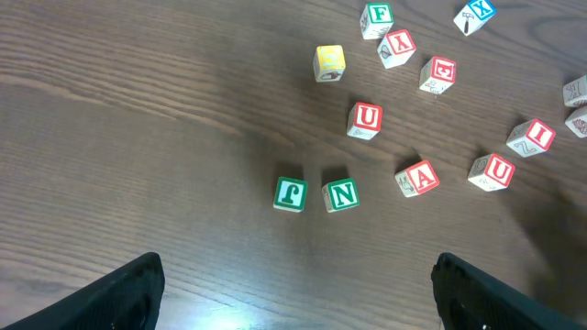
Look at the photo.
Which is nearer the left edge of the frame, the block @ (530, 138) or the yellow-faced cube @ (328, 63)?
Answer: the yellow-faced cube
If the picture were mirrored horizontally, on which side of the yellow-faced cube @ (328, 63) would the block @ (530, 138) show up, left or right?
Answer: left
